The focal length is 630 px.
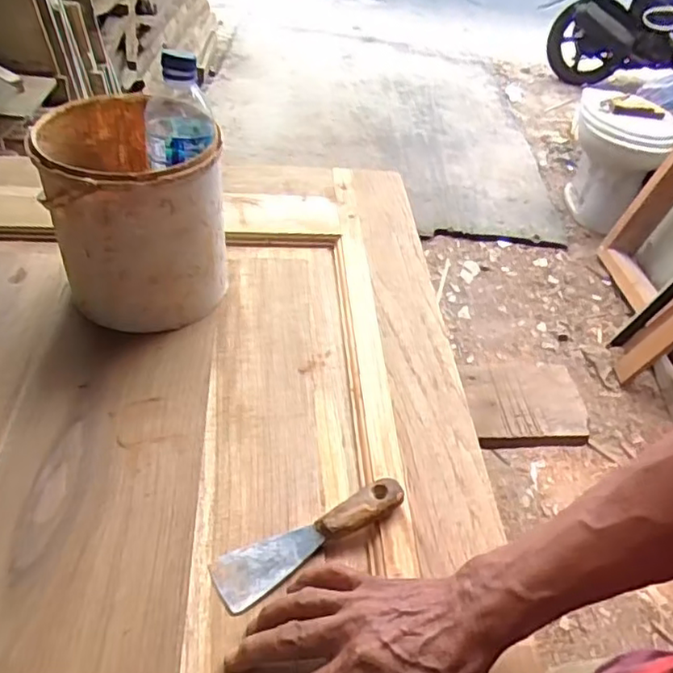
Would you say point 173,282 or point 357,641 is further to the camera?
point 173,282

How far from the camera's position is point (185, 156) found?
59.5 centimetres

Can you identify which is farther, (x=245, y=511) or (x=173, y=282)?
(x=173, y=282)

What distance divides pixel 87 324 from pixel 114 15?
2.070m

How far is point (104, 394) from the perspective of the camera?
0.609 metres

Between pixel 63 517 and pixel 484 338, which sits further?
pixel 484 338

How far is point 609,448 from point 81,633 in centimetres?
148.4

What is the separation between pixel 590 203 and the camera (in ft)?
7.628

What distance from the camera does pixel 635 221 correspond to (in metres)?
2.171

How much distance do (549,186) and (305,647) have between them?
2.469 m

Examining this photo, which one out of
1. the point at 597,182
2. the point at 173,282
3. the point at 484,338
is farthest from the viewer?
the point at 597,182

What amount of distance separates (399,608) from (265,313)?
0.383 m

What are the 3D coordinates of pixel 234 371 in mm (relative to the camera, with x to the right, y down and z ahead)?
(-104, 36, 643)

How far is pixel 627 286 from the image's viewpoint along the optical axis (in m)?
2.143

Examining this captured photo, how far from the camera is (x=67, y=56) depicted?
1.621 metres

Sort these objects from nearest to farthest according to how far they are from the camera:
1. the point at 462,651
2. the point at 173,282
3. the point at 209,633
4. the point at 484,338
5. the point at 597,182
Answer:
the point at 462,651 → the point at 209,633 → the point at 173,282 → the point at 484,338 → the point at 597,182

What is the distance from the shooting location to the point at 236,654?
0.427 m

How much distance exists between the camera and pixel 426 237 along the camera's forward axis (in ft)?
7.464

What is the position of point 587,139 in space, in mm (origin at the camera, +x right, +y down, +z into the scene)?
(943, -743, 2382)

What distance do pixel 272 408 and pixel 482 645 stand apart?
292mm

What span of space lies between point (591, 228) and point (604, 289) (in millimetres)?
329

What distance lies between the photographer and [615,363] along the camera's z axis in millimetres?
1844

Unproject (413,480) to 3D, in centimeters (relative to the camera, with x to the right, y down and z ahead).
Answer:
(6.8, 12.7, 55.7)
